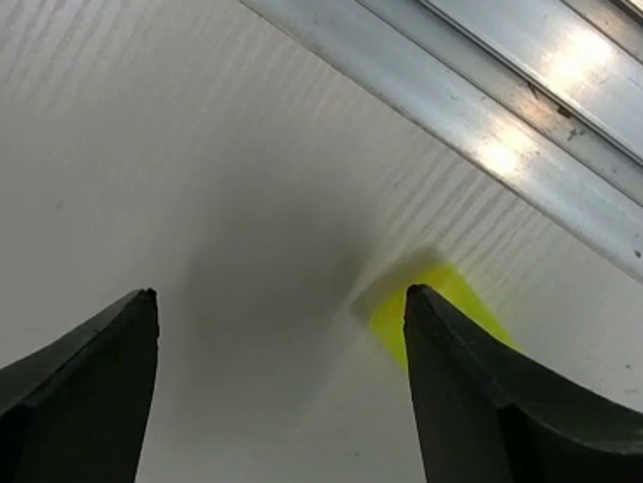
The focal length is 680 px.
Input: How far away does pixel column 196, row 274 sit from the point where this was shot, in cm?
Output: 17.4 centimetres
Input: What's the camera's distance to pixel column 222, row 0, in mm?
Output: 152 millimetres
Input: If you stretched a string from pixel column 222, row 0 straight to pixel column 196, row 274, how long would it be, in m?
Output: 0.068 metres
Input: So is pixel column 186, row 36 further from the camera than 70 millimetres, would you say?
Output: Yes
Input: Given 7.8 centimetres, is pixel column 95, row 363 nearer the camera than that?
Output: No
